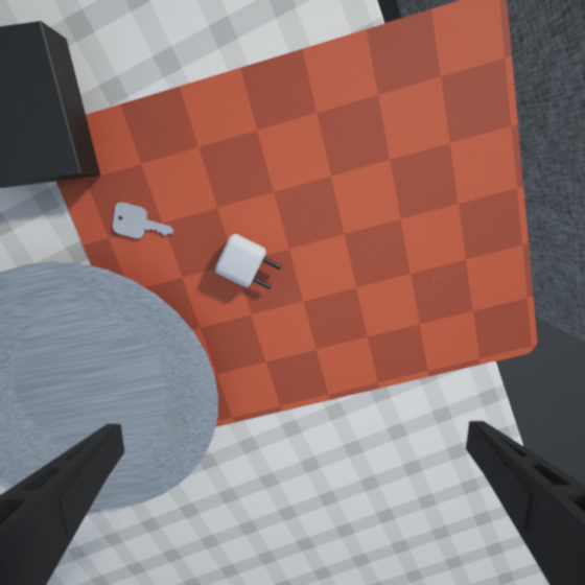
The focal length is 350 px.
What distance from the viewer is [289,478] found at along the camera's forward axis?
366 mm

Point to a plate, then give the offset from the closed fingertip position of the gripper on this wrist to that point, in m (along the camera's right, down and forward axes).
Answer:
[99,375], offset (-0.180, 0.037, 0.228)

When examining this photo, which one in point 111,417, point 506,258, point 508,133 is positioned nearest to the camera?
point 508,133

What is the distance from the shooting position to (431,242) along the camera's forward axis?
30.0 cm

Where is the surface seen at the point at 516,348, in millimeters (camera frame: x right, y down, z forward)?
(208, 52, 326)

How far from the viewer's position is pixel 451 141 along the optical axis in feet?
0.92

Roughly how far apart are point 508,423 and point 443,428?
64 millimetres

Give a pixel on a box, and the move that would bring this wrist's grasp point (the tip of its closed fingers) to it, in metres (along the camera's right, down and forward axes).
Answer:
(41, 110), offset (-0.176, -0.168, 0.146)

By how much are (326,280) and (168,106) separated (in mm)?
187

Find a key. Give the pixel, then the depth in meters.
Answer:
(135, 221), 0.291 meters

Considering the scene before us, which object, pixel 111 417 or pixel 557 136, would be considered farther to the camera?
pixel 557 136

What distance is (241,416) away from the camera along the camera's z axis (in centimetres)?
34.4

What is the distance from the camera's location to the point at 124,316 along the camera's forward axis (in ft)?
1.01

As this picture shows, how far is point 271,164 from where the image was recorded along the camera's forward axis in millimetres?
283

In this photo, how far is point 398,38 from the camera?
26.0cm

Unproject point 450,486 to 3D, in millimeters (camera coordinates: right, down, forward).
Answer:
(166, 203, 369)

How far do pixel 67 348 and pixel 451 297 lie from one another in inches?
13.77

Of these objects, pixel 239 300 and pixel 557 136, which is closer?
pixel 239 300

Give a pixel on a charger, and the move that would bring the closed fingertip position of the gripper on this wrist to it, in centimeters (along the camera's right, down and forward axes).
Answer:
[242, 261], offset (-4.0, -6.5, 18.2)

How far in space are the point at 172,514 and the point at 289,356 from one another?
224 millimetres

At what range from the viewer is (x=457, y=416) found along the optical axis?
347mm
